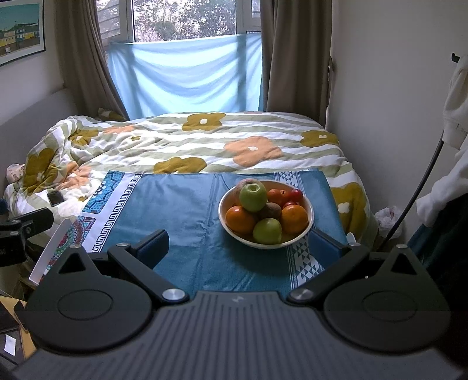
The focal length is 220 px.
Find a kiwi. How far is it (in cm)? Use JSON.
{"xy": [272, 210], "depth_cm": 41.9}
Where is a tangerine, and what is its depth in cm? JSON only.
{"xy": [239, 219], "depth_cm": 41.0}
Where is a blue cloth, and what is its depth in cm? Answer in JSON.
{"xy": [212, 73], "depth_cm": 162.1}
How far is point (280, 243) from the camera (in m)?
0.399
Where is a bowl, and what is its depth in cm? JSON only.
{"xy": [228, 199], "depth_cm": 49.4}
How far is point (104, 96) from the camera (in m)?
1.589
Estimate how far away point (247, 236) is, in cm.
41.2
